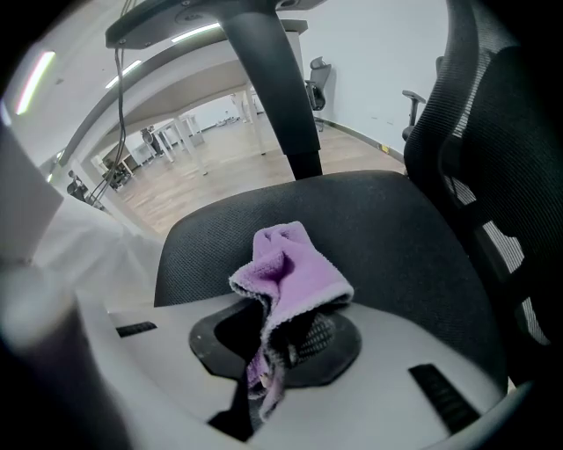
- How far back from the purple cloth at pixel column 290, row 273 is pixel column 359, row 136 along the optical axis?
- Along the optical axis, pixel column 359, row 136 is offset behind the purple cloth at pixel column 290, row 273 by 1290 mm.
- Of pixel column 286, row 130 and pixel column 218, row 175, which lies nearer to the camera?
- Of pixel column 286, row 130 and pixel column 218, row 175, the one in front from the camera's view is pixel column 286, row 130.
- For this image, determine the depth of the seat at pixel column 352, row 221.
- The seat at pixel column 352, row 221 appears at a camera distance of 136 mm.
